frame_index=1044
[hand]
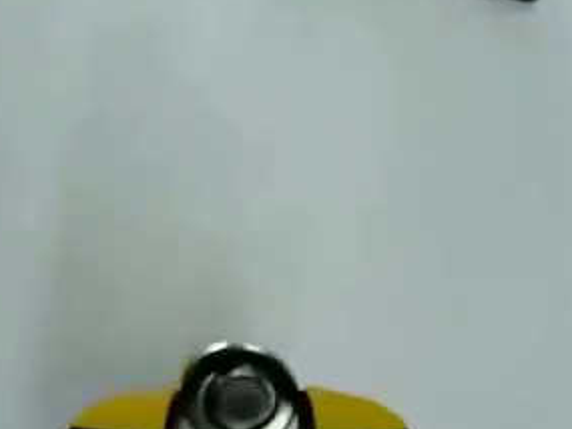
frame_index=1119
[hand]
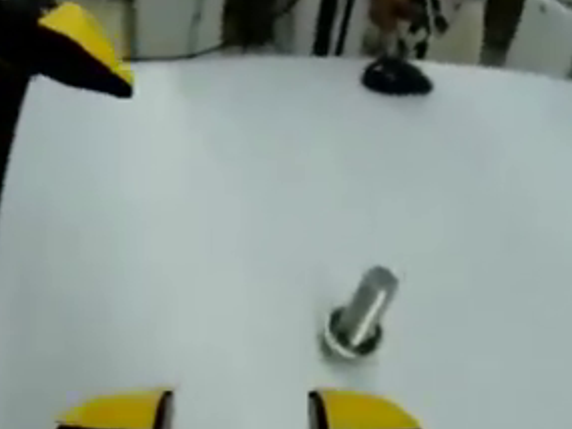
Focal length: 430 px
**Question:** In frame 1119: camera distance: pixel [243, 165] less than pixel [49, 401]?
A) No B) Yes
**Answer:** A

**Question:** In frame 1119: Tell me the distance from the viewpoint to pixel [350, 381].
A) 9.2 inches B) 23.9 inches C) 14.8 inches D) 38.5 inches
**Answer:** A

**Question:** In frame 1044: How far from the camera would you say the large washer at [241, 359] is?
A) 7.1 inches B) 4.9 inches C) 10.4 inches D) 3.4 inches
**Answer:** B

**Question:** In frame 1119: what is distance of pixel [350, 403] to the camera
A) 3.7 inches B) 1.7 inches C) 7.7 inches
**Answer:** A

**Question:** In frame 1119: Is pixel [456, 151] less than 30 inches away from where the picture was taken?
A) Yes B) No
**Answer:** A

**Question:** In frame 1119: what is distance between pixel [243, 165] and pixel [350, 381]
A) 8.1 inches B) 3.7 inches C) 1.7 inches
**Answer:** A

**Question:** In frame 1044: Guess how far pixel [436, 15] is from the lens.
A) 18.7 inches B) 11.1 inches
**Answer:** B

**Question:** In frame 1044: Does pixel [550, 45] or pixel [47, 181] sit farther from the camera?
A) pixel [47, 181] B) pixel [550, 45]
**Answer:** B

